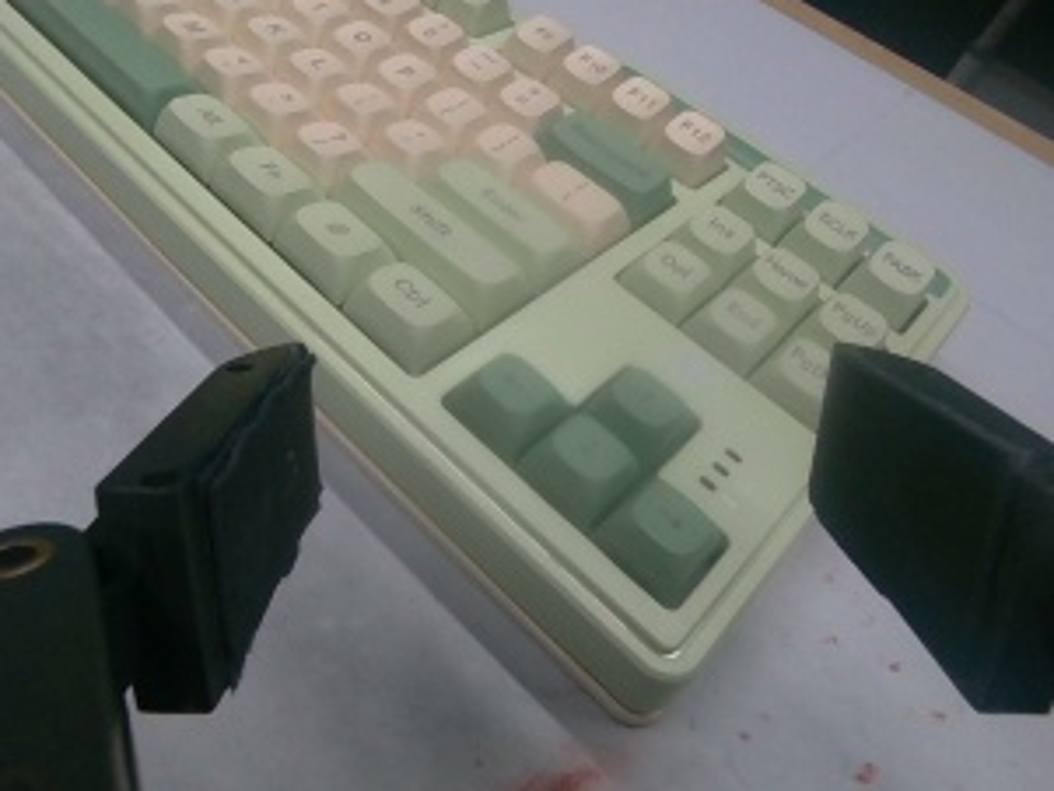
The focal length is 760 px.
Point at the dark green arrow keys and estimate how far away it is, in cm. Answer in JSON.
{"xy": [590, 460], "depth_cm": 13.7}
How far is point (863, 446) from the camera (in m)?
0.090
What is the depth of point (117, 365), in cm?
16.0
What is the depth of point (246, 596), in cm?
7.4
